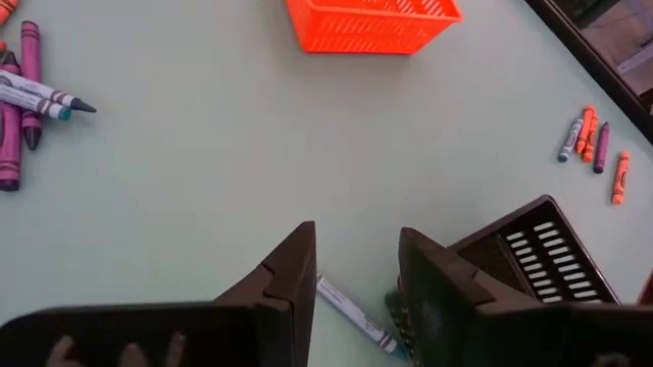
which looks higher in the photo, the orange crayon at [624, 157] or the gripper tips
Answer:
the orange crayon at [624, 157]
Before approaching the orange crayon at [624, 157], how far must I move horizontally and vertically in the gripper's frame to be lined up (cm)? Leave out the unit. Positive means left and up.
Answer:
-34.3, -5.1
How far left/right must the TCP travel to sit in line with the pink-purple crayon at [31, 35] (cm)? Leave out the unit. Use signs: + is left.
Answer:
+20.1
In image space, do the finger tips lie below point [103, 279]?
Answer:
no
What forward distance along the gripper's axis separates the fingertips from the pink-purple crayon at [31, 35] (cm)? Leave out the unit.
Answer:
13.5
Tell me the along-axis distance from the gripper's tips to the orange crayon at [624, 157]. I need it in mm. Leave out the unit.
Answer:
283
